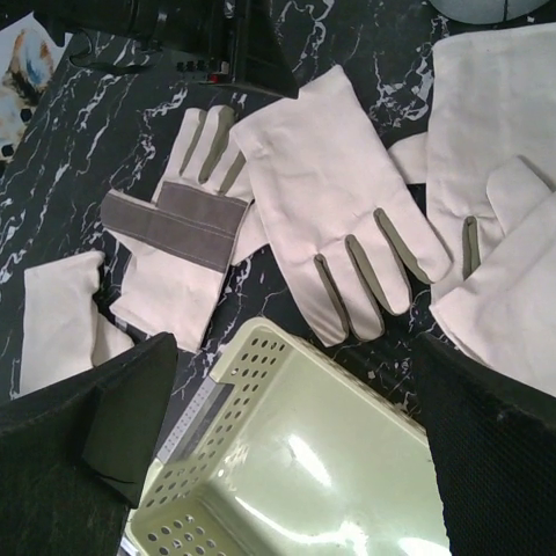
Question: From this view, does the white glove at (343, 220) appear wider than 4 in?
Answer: yep

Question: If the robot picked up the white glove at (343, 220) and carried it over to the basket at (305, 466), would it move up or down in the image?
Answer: down

